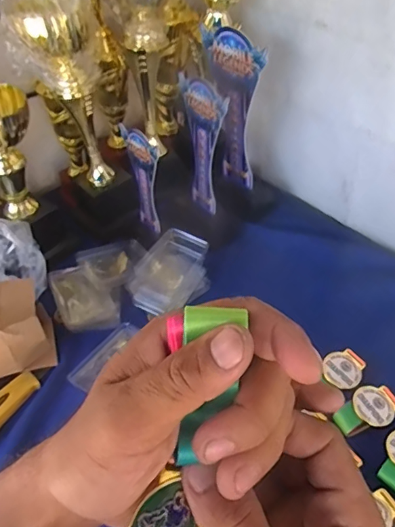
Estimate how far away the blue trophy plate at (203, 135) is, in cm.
70.8
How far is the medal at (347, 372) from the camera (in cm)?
58.1
